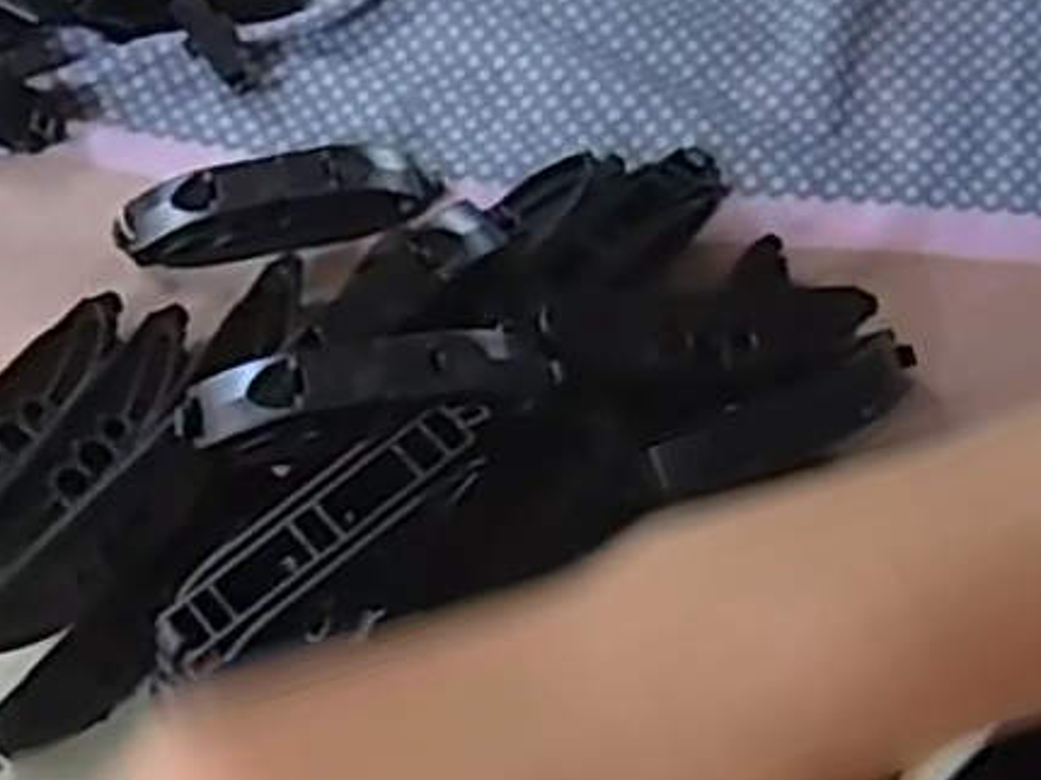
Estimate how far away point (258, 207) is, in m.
0.382
